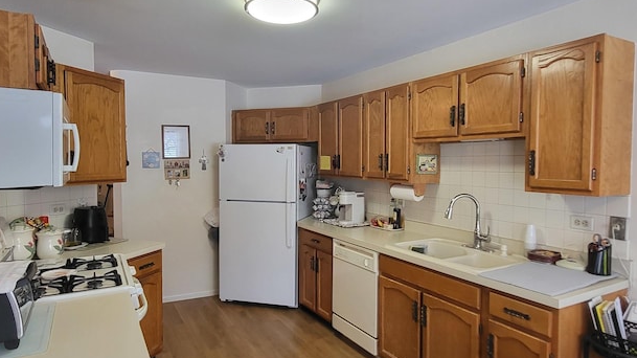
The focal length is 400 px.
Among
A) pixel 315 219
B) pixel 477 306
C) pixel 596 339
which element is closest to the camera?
pixel 596 339

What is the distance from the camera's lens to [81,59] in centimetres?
296

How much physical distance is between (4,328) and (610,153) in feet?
8.29

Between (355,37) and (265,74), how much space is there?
1.43 meters

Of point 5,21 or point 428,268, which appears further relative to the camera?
point 428,268

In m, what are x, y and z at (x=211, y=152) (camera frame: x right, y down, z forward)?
(-1.13, -0.28, 4.31)

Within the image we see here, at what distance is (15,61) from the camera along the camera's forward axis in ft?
4.84

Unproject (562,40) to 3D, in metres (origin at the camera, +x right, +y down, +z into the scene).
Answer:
(1.39, -0.79, 2.28)

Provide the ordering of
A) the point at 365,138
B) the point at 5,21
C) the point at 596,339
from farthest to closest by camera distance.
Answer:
the point at 365,138
the point at 596,339
the point at 5,21

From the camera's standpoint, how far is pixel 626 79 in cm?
197

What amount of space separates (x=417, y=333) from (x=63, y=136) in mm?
2195

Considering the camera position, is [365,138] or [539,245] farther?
[365,138]

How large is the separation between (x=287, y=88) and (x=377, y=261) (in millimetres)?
2507

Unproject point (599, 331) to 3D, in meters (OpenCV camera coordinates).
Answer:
(1.26, 0.68, 1.81)

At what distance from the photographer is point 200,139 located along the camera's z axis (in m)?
4.25

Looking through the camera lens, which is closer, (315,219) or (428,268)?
(428,268)

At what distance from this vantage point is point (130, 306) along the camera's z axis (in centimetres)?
167

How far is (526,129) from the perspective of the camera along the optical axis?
2.18 meters

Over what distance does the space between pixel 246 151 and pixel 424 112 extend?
187 cm

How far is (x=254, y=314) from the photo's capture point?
3.89 m

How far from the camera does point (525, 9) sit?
7.62ft

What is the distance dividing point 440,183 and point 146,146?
111 inches

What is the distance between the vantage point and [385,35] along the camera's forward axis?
281 cm
